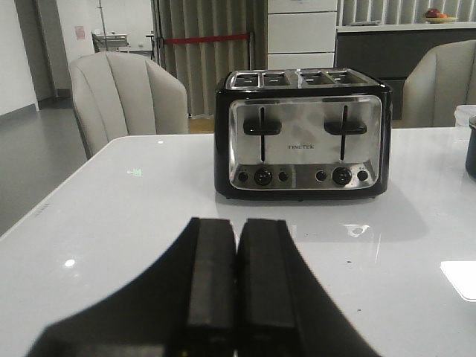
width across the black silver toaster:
25 cm
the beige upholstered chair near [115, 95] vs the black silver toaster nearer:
the black silver toaster
